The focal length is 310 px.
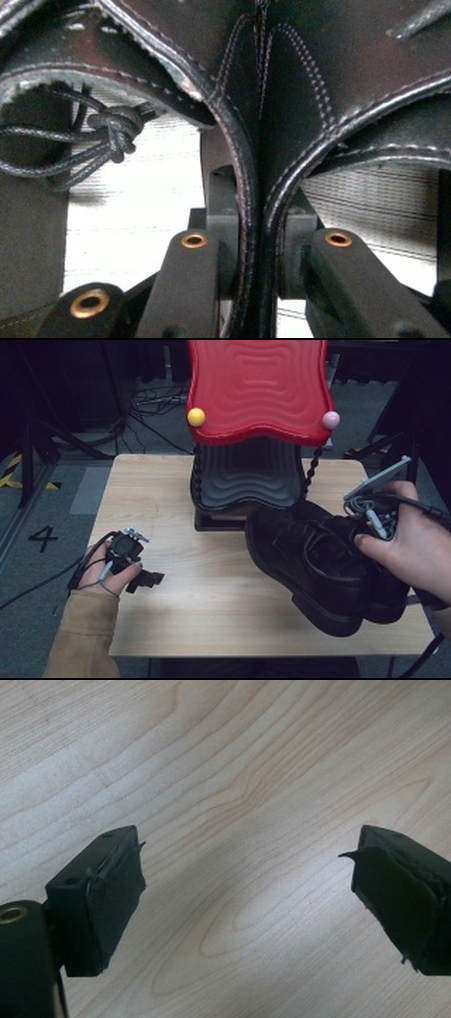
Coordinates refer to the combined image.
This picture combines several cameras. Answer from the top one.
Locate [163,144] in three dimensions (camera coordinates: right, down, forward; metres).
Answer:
(-0.046, -0.019, 0.230)

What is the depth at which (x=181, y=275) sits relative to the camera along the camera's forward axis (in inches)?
2.41

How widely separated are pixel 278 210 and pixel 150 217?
0.546 feet

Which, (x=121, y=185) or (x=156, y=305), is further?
(x=121, y=185)

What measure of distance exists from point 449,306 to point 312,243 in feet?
0.091

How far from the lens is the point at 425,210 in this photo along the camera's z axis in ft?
0.658

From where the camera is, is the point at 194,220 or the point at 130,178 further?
the point at 130,178

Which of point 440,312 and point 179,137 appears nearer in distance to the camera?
point 440,312

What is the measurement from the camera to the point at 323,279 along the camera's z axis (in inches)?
2.62

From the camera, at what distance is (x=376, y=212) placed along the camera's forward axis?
0.666 feet

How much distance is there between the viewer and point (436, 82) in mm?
61

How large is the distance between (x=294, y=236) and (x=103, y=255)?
18.7 cm

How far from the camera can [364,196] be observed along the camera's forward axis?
0.672 feet

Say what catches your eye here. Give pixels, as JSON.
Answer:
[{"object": "knotted lace", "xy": [109, 132]}]

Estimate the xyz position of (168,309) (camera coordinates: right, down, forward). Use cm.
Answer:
(-1.0, 2.4, 5.3)

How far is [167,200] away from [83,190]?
0.213 feet

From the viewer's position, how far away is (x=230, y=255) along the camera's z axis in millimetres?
79

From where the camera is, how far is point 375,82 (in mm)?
66
